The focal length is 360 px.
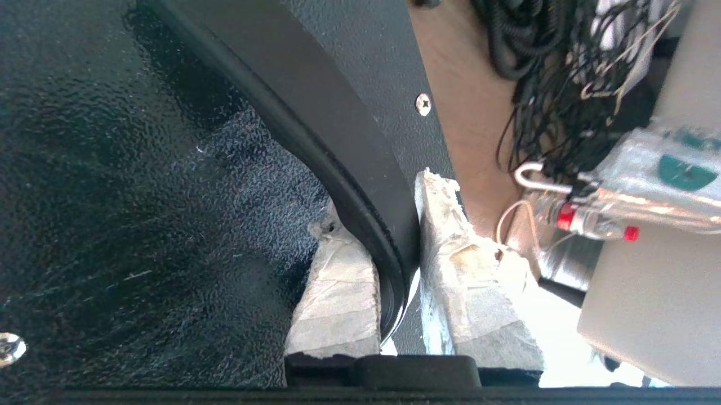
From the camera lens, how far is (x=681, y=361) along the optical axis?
26.87 inches

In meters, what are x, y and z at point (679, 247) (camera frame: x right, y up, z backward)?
(0.637, -0.083, -0.715)

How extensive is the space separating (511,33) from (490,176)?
0.923 ft

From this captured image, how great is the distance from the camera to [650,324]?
72.7 cm

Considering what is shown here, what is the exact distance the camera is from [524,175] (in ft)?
2.663

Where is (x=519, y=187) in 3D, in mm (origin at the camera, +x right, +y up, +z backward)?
(362, 42, -828)

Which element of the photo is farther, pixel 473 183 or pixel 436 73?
pixel 473 183

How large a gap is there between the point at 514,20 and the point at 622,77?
38.5 centimetres

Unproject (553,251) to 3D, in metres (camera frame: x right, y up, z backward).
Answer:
(0.527, -0.125, -0.984)

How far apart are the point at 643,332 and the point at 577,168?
1.188 ft

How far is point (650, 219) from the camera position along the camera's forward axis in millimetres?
669

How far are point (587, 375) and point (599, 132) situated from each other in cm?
120.0

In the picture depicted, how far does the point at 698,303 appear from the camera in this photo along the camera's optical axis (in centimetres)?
68.1

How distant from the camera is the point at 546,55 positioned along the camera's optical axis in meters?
0.684

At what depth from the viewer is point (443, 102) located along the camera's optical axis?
61.1cm

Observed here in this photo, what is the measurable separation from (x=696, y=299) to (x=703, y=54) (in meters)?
0.569

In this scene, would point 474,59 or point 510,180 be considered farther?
point 510,180

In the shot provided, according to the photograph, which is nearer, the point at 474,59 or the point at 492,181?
the point at 474,59

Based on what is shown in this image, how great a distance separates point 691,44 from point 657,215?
0.503m

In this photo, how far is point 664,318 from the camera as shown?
0.713 m

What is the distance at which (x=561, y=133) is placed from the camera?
0.826m
